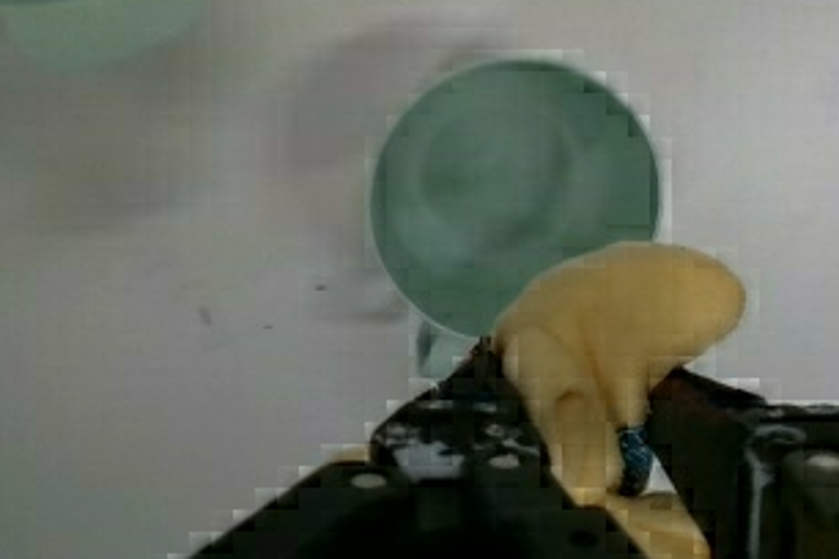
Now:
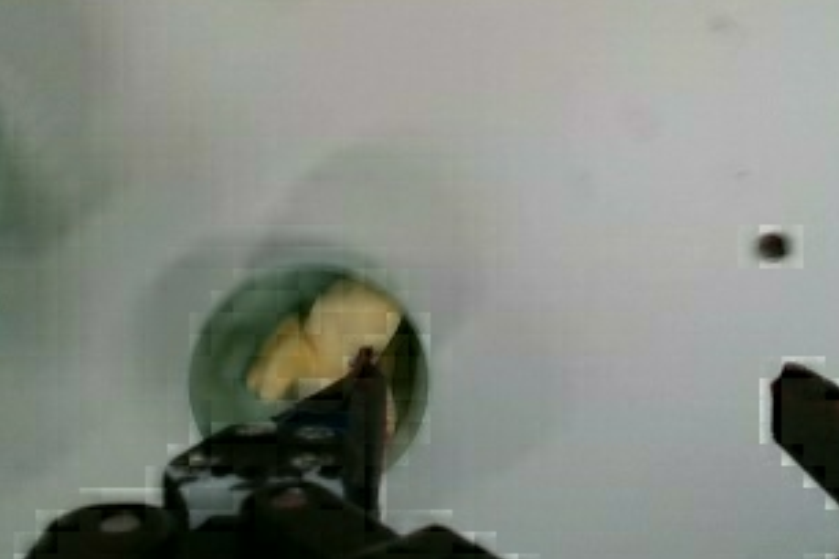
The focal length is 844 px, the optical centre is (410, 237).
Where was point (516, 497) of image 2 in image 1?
out of view
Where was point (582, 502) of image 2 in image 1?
out of view
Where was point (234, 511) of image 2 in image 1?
on the gripper
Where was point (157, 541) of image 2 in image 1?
on the gripper
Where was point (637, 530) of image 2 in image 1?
out of view
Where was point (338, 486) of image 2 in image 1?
on the gripper
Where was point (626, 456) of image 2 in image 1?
out of view
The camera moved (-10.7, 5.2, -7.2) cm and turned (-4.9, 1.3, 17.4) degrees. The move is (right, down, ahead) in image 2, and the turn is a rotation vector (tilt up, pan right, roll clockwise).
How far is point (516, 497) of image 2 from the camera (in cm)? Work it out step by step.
Same point in image 1: out of view, so can't triangulate
Depth by eye ≈ 45.8 cm
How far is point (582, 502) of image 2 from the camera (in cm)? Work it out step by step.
Same point in image 1: out of view, so can't triangulate
Depth by eye ≈ 45.6 cm
